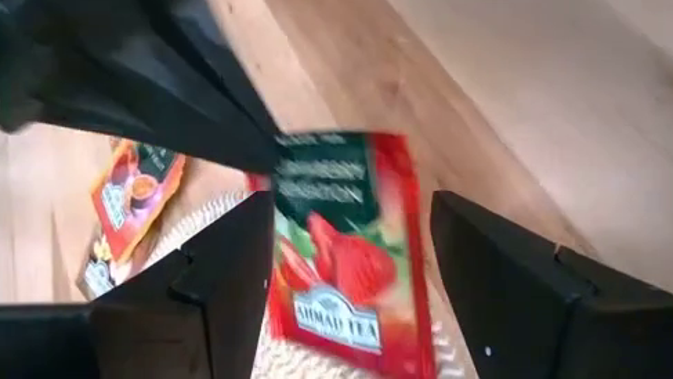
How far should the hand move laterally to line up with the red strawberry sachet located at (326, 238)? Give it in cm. My estimate is 0.8 cm to the left.
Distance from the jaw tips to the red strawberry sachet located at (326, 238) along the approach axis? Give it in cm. It's 1.3 cm.
